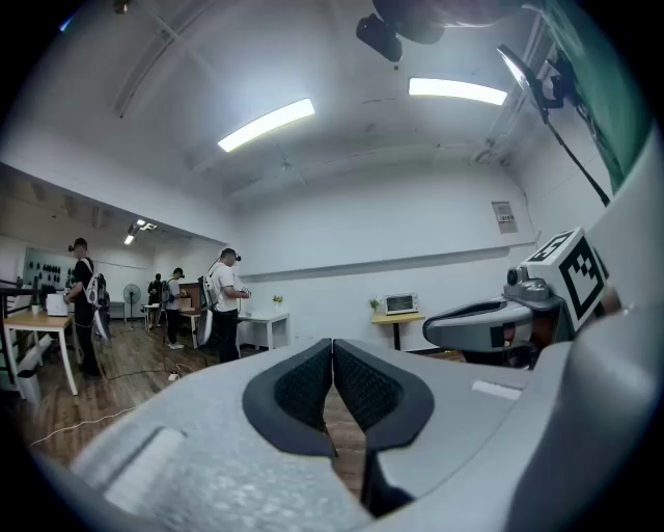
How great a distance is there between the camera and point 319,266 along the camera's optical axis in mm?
2591

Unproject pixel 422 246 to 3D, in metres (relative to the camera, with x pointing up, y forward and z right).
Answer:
(0.250, 2.210, 1.421)

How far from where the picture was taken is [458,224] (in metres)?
2.090

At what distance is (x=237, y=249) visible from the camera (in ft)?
10.292

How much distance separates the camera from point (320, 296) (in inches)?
102.68

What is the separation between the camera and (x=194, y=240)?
149.22 inches

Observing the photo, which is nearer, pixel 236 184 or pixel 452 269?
pixel 452 269

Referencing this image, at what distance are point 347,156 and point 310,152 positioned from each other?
0.617 meters

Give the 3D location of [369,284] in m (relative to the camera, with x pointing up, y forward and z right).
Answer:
(-0.335, 2.421, 0.620)

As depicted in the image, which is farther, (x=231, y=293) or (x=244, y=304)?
(x=244, y=304)

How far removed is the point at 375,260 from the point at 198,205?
10.874 feet

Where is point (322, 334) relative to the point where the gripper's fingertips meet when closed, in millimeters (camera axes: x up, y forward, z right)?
(-1145, 2395, -150)

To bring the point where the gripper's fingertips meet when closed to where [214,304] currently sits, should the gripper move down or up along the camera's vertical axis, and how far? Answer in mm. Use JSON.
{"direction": "down", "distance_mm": 516}

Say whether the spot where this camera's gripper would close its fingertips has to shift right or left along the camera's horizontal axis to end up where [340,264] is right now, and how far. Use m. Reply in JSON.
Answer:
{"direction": "right", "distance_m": 0.156}

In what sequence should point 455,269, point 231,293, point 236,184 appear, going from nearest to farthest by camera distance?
point 231,293
point 455,269
point 236,184

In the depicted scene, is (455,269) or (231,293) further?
(455,269)

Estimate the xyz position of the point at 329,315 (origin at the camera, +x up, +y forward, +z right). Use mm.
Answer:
(-868, 2521, -19)

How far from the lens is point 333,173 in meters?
2.688

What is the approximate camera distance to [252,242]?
3037mm

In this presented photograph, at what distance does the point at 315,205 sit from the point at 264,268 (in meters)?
1.544

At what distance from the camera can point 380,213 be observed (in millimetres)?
2442

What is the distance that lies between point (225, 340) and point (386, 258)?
8.630 feet

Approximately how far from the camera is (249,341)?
9.533ft

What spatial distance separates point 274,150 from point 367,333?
3.325 meters

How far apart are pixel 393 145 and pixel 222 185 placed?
11.341 ft

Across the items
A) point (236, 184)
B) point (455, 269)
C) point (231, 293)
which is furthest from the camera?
point (236, 184)

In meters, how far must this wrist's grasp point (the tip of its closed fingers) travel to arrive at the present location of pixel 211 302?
2.369
